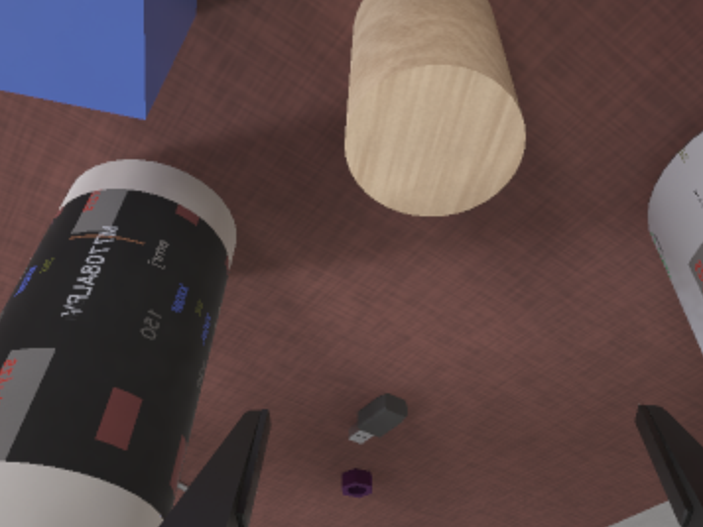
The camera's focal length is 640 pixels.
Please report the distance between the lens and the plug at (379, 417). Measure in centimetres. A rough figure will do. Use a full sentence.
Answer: The plug at (379, 417) has a depth from the camera of 29 centimetres.
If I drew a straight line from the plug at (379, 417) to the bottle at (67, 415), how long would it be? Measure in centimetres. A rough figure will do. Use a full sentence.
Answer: The straight-line distance between the plug at (379, 417) and the bottle at (67, 415) is 17 centimetres.
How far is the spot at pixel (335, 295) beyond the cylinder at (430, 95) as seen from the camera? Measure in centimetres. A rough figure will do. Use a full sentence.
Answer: Along the viewing axis, the spot at pixel (335, 295) lies beyond the cylinder at (430, 95) by 12 centimetres.
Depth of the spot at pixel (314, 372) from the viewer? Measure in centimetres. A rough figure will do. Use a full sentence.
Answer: Relative to the camera, the spot at pixel (314, 372) sits at a depth of 29 centimetres.
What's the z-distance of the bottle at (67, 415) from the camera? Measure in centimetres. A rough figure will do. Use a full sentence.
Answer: The camera sees the bottle at (67, 415) at a depth of 14 centimetres.
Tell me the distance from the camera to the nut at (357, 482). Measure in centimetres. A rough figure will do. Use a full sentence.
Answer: Seen from the camera, the nut at (357, 482) lies at a depth of 34 centimetres.
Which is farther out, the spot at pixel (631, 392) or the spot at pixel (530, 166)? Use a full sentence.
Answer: Between the spot at pixel (631, 392) and the spot at pixel (530, 166), the object deeper in the scene is the spot at pixel (631, 392).
